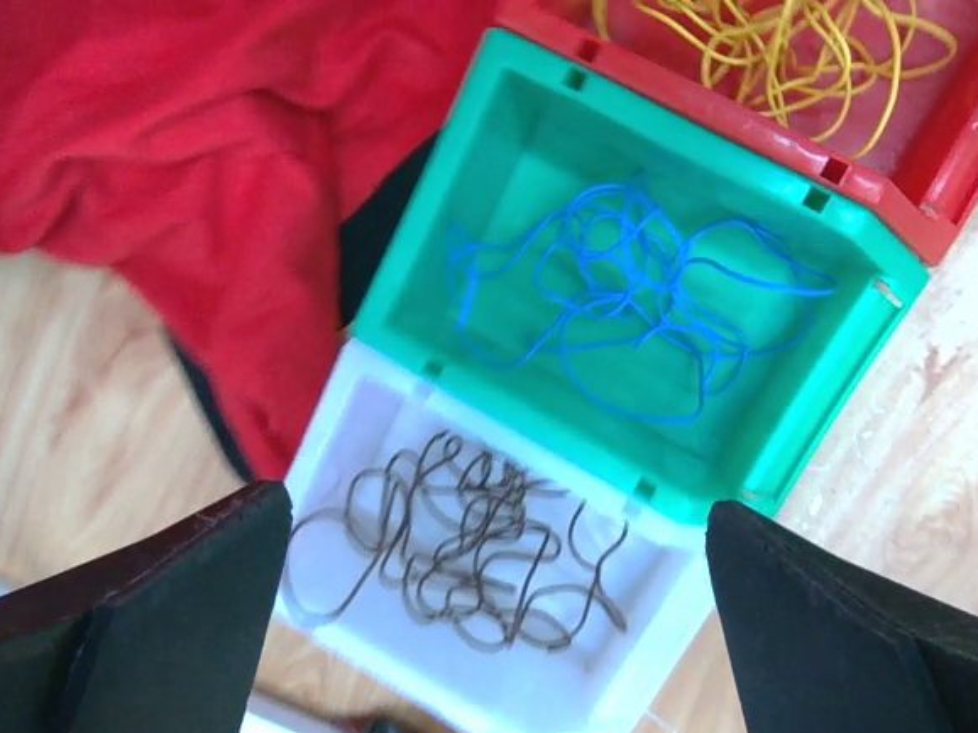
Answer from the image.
Question: How far do the fingertips need to slide left or right to match up with the white bin located at (547, 706) (cm)?
Answer: 2.2 cm right

Question: would 1 cm of forward travel leave the gripper short of the white bin located at (547, 706)
Write 1 for yes and 0 for no.
Answer: 1

